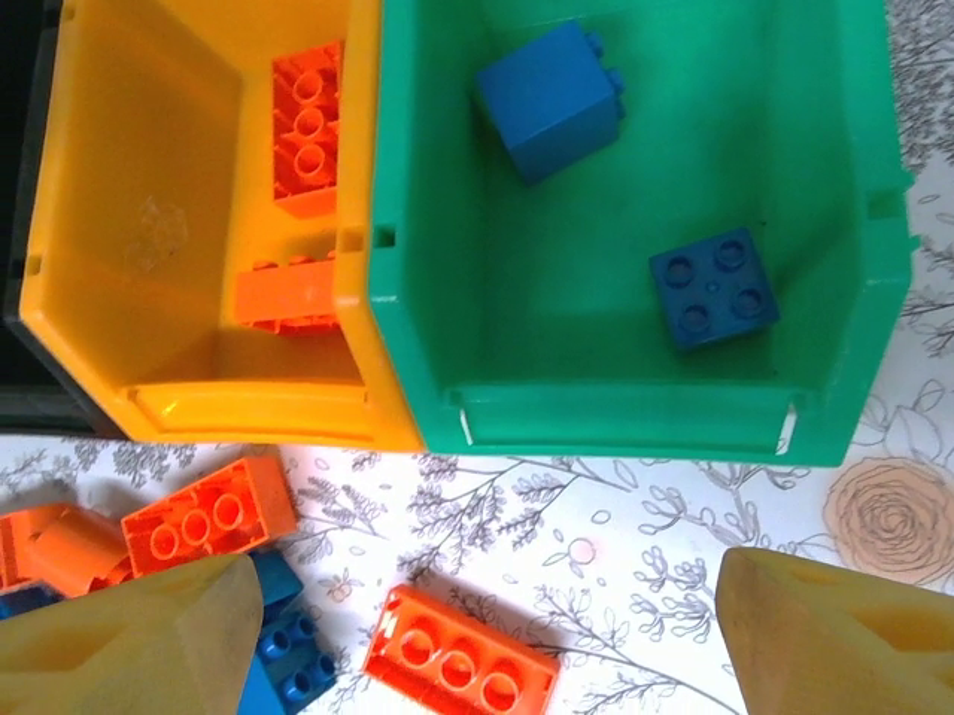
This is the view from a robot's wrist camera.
In the camera view, which way is the orange-yellow bin near <154, 212> from the blue brick near <713, 286>: left or right? left
Would the fingertips end up beyond the orange-yellow bin near <154, 212> if the gripper moved forward exactly 300 millimeters? True or false? True.
